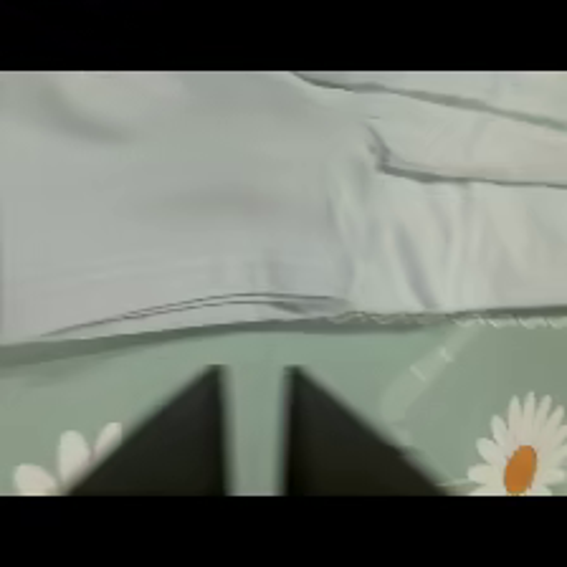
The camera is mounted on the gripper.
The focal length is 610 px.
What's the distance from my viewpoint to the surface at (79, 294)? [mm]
Around 262 mm

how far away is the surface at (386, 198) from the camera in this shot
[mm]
Around 342 mm

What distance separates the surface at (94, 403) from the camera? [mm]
Around 272 mm

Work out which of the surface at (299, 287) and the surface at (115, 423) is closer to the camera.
The surface at (115, 423)

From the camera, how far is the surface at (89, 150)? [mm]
Around 254 mm

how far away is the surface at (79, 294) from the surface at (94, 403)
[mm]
Around 50 mm

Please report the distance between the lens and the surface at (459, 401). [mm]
Around 403 mm

